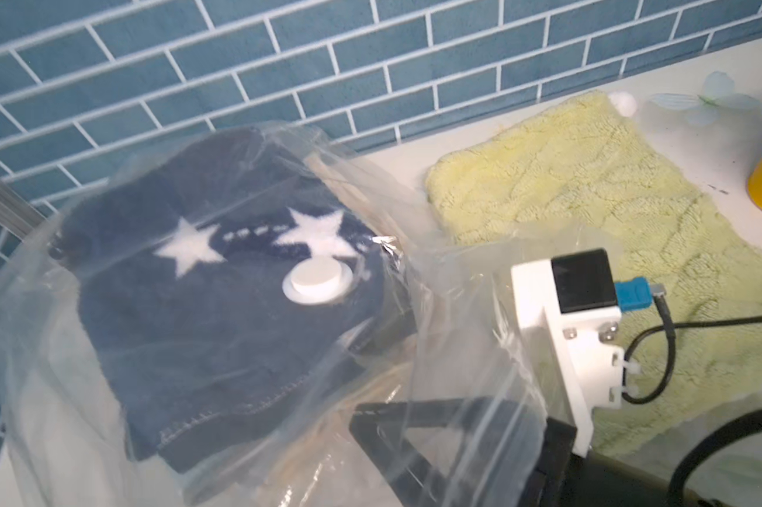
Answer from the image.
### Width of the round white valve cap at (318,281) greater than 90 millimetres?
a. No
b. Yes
a

